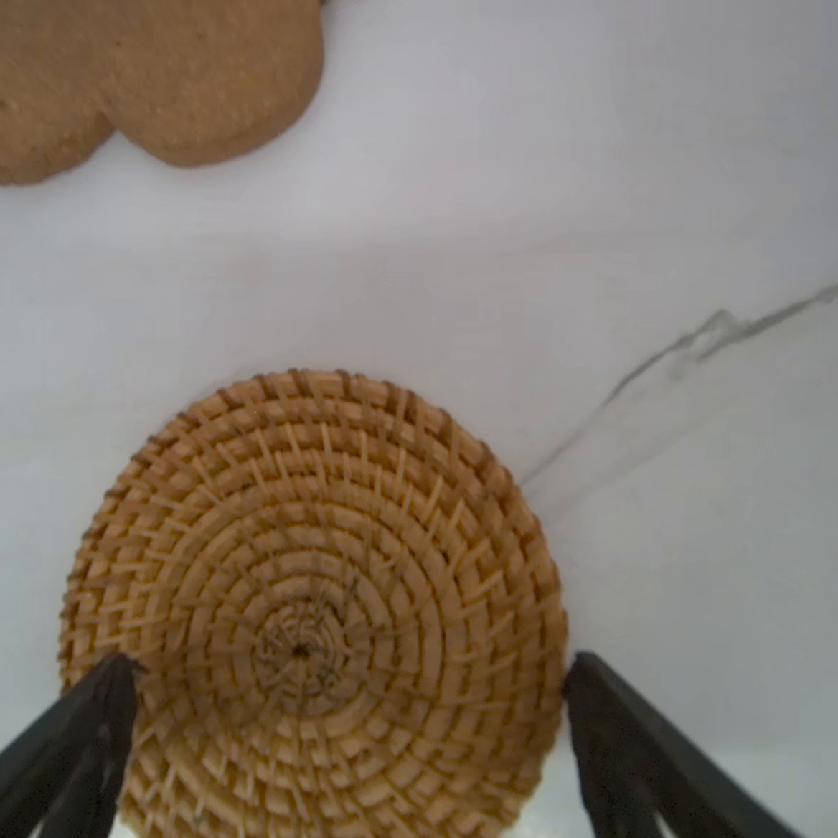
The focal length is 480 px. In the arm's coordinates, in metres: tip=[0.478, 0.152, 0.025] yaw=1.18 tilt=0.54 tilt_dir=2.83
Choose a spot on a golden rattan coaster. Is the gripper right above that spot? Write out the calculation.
Golden rattan coaster: at (316, 595)
Spot straight below the gripper: (350, 688)
Error right in the picture ~ -0.007 m
Error up in the picture ~ 0.017 m
Picture right, in the arm's axes = (cos(yaw), sin(yaw)) = (cos(1.18), sin(1.18)) = (0.381, 0.925)
Picture up, in the arm's axes = (-sin(yaw), cos(yaw)) = (-0.925, 0.381)
Move = error right * picture right + error up * picture up = -0.007 * (0.381, 0.925) + 0.017 * (-0.925, 0.381) = (-0.018, 0.000) m
Goal = tip + move = (0.478, 0.152) + (-0.018, 0.000) = (0.460, 0.152) m
Distance to move = sqrt((-0.018)**2 + 0.000**2) = 0.018 m
Lined up (within 0.02 m)? 0.018 < 0.02, so yes
